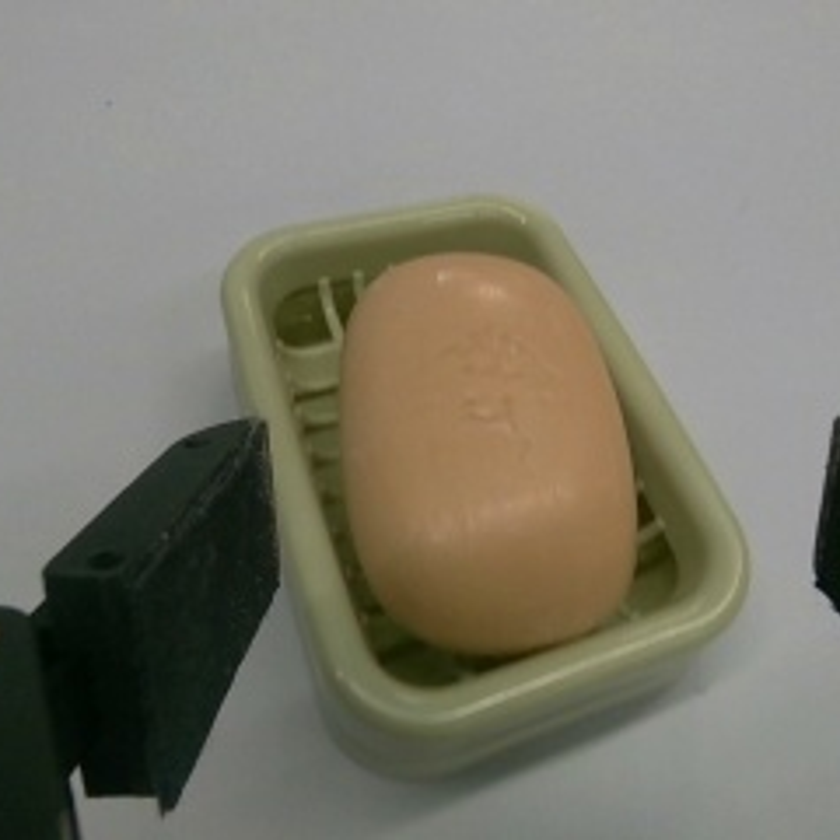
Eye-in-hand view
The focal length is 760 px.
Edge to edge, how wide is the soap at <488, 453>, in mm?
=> Approx. 54 mm.
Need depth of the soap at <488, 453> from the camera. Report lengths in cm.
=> Approx. 13.6 cm.
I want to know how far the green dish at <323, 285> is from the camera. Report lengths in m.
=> Approx. 0.187 m.
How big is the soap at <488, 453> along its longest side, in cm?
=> Approx. 8.3 cm.
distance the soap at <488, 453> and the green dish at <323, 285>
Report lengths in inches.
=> Approx. 3.0 in.
